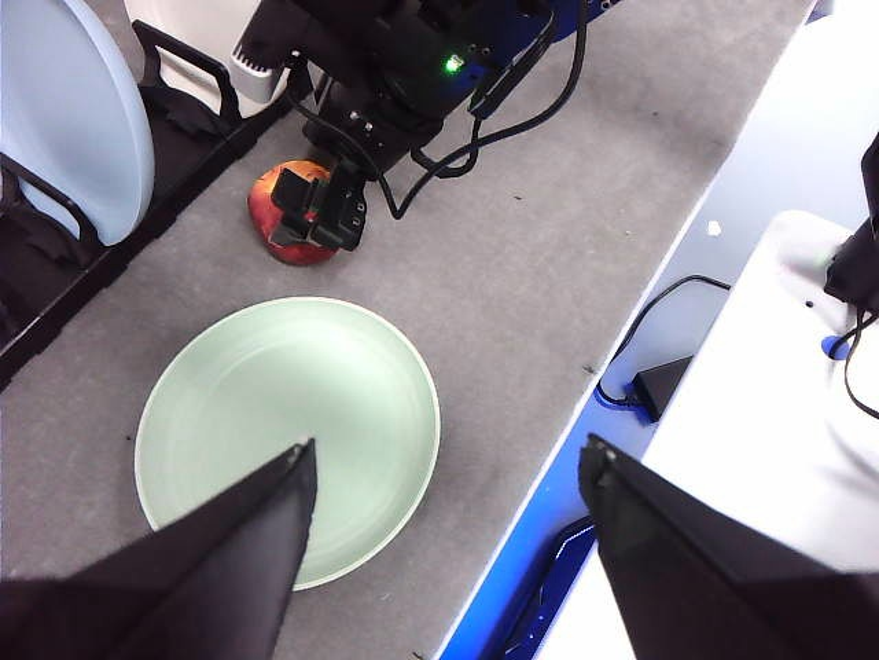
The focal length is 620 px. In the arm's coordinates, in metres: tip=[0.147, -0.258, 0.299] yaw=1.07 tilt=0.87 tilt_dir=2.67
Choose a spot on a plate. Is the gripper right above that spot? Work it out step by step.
Plate: pixel (291, 370)
Where the gripper would land: (469, 604)
Offset right in the image ≈ -0.125 m
Offset up in the image ≈ 0.155 m
Image right, in the arm's axes = (cos(yaw), sin(yaw)) = (cos(1.07), sin(1.07)) = (0.480, 0.877)
Image up, in the arm's axes = (-sin(yaw), cos(yaw)) = (-0.877, 0.480)
Move = offset right × image right + offset up × image up = -0.125 × (0.480, 0.877) + 0.155 × (-0.877, 0.480) = (-0.196, -0.035) m
Target = tip + move = (0.147, -0.258) + (-0.196, -0.035) = (-0.049, -0.293) m
Length of the move = √((-0.196)² + (-0.035)²) = 0.199 m
Lined up (within 0.02 m)? 0.199 ≥ 0.02, so no
